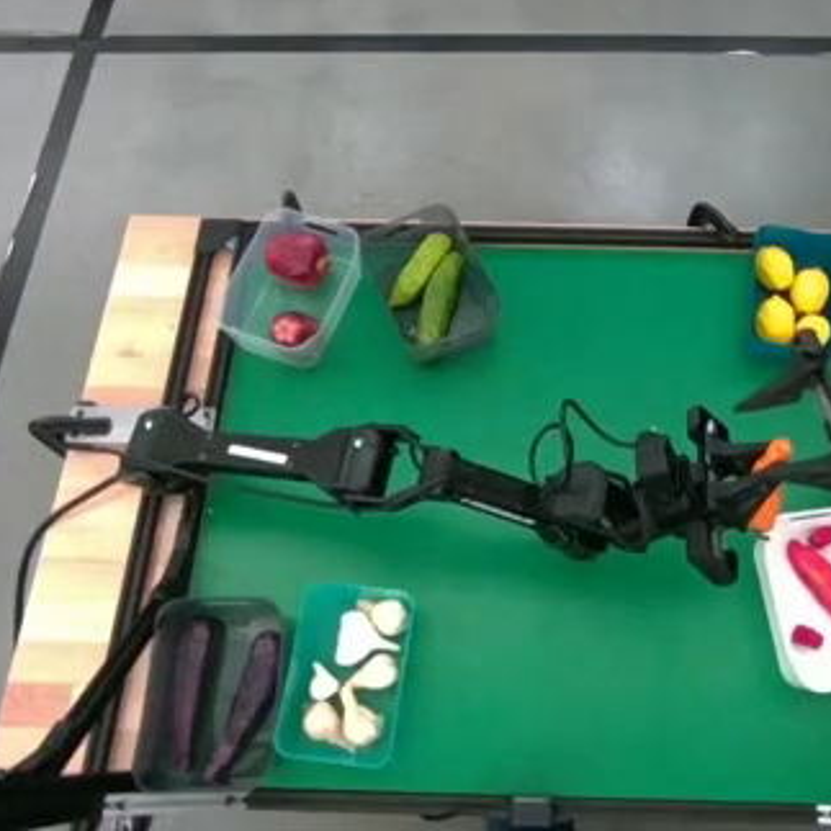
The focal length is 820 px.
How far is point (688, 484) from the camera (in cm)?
80.6
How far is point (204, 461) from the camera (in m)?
0.900
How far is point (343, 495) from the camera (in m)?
0.842
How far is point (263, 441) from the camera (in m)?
0.893
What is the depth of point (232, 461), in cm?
89.1
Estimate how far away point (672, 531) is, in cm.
82.7
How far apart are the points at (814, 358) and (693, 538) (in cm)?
20.7
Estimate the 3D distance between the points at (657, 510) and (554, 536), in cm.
13.2
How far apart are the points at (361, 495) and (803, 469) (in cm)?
43.3
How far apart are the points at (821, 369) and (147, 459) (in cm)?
71.9
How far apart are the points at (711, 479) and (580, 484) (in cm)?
13.2
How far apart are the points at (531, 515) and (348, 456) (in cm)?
20.1
